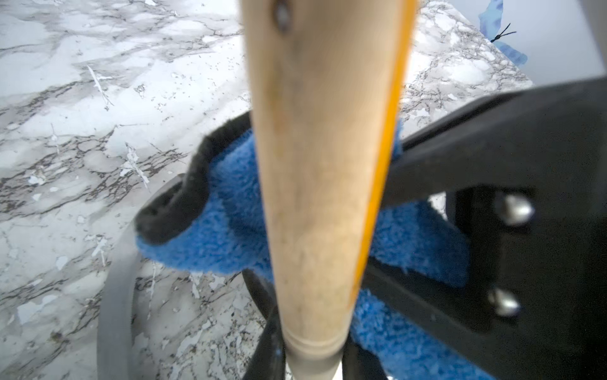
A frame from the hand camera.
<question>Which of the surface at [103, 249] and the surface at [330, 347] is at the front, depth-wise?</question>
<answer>Looks like the surface at [330, 347].</answer>
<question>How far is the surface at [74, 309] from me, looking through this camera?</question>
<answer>About 123 mm from the camera.</answer>
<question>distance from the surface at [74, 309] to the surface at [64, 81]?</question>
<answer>Just about 168 mm.</answer>
